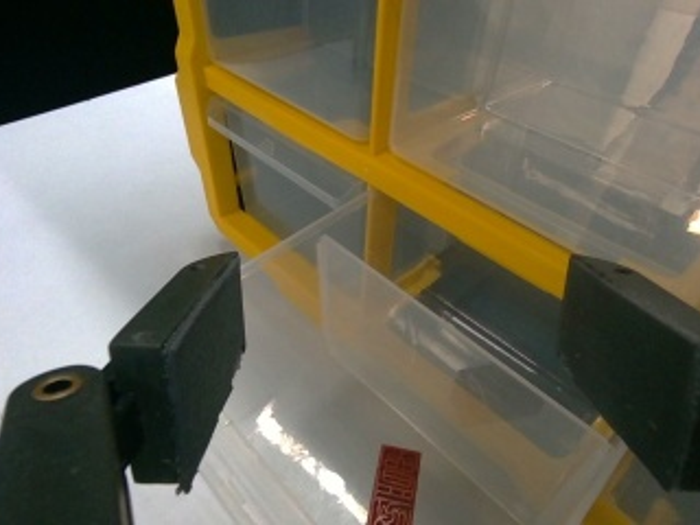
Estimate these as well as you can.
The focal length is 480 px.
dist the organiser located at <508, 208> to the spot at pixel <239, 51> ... 14.6 cm.
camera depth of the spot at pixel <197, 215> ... 34.6 cm.
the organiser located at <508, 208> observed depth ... 15.3 cm.
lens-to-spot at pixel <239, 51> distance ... 22.0 cm.
